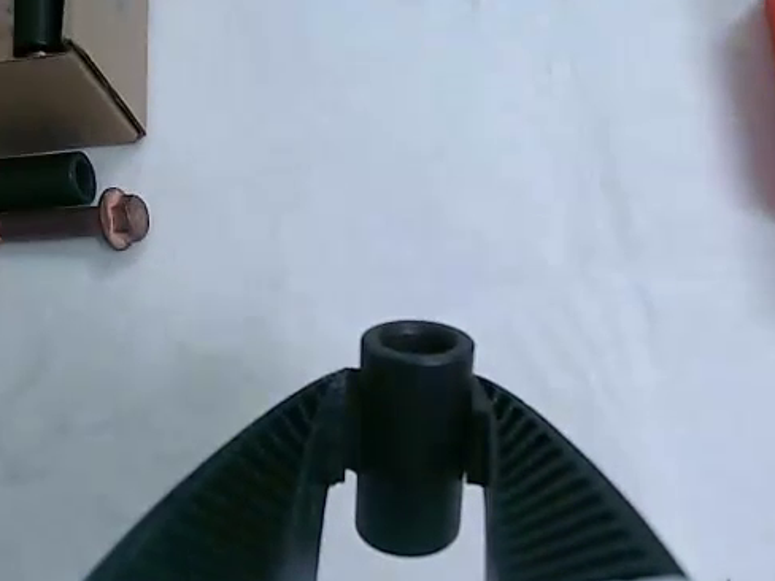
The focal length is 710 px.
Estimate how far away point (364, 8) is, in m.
0.270
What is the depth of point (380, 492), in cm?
13.0
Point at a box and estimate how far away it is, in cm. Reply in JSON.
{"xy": [8, 100], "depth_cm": 22.6}
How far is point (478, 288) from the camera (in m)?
0.232
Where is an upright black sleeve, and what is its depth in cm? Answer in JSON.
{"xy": [416, 435], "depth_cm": 12.5}
